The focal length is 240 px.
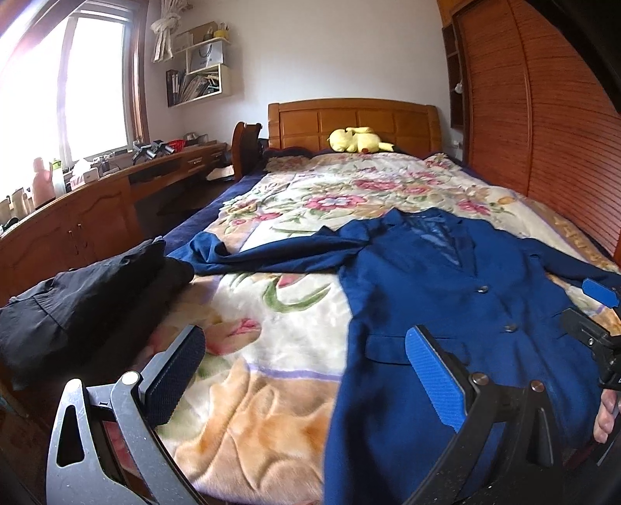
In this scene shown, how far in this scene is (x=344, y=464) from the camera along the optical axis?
11.9 centimetres

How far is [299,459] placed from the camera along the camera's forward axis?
13.7 cm

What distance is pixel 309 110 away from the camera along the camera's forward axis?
5.264 ft

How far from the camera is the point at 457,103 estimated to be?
4.356 ft

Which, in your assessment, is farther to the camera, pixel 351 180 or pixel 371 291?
pixel 351 180

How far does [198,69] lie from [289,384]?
2.205m

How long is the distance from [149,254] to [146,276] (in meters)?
0.033

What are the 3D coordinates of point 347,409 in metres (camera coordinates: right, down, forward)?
(0.035, 0.120, 0.166)

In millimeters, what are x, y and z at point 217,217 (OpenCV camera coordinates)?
(-277, -139, 716)

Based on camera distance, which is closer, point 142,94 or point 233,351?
point 233,351

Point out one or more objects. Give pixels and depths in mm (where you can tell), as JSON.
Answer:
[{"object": "dark blue blazer", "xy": [458, 311], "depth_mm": 277}, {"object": "cluttered wooden desk", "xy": [77, 209]}]

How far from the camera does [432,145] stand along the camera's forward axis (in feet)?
5.151

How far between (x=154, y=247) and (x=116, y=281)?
0.284 feet

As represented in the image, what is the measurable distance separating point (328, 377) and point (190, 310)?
0.241 m

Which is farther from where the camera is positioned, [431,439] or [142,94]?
[142,94]

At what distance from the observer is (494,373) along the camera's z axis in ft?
0.582

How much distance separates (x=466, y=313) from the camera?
0.270m

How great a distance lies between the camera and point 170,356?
0.081 meters
